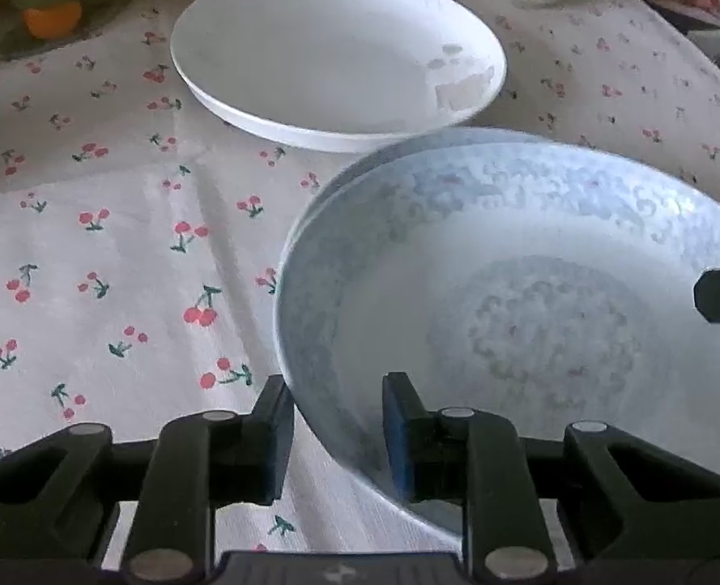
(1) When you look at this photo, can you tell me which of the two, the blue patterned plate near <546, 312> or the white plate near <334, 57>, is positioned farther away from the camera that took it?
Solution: white plate
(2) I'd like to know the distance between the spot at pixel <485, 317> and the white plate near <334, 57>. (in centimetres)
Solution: 19.9
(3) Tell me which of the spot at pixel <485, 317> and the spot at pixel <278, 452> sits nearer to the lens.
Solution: spot at pixel <278, 452>
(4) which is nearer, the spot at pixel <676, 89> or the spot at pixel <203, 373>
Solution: spot at pixel <203, 373>
